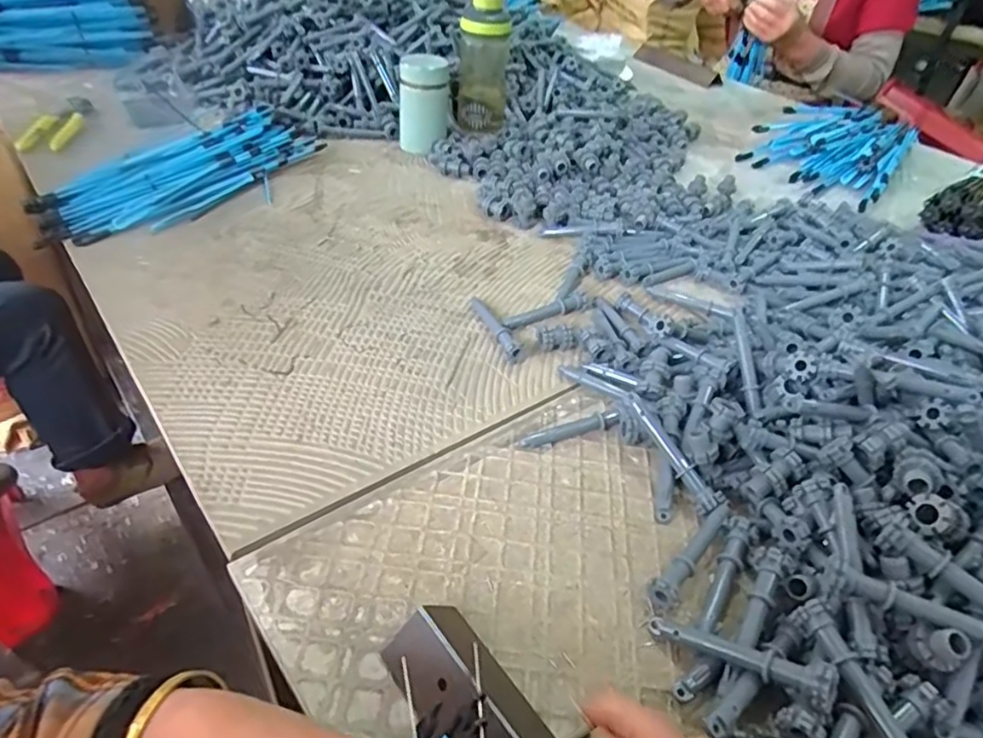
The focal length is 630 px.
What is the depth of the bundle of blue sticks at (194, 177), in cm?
73.1
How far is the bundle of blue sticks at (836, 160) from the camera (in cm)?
96.5
